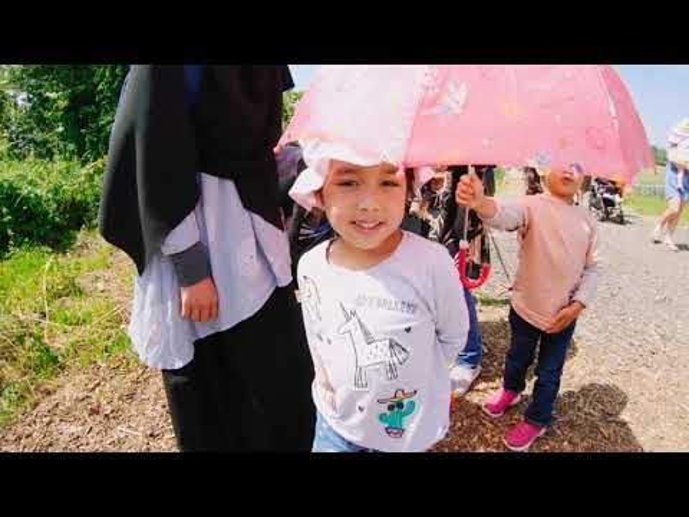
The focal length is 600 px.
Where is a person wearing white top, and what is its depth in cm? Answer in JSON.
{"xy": [376, 309], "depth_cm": 115.3}
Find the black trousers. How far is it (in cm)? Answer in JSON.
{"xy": [247, 385], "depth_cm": 135.9}
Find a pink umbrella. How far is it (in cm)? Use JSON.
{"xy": [480, 117], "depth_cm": 104.8}
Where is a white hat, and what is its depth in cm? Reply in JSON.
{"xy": [322, 165], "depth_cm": 114.1}
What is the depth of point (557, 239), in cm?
161.4
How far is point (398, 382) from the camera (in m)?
1.155
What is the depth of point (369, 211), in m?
1.118
